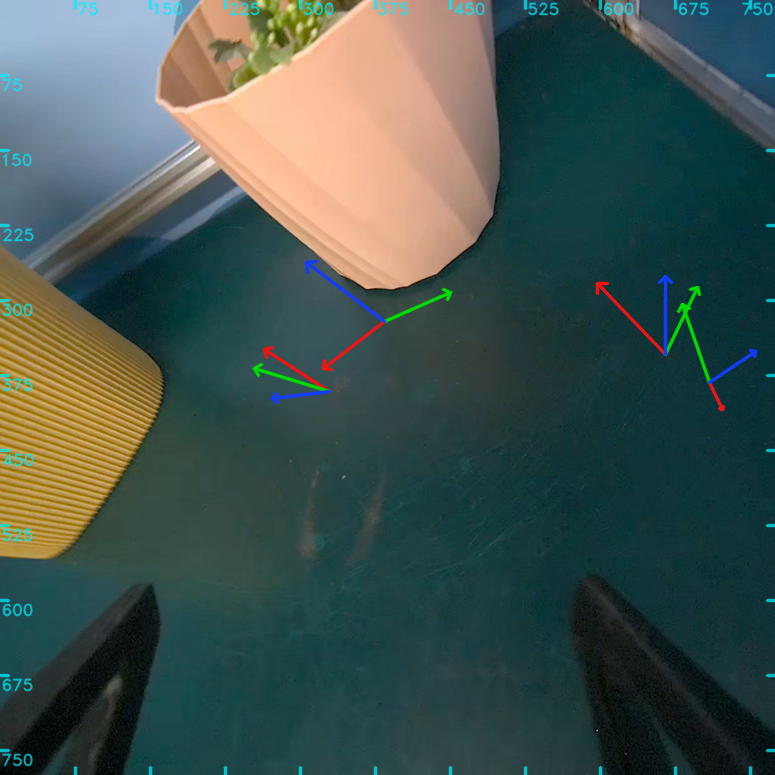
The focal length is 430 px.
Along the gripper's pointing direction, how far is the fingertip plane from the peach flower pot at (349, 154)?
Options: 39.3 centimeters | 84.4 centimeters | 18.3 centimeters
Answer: 18.3 centimeters
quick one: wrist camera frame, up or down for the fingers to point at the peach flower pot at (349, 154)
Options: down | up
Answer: up
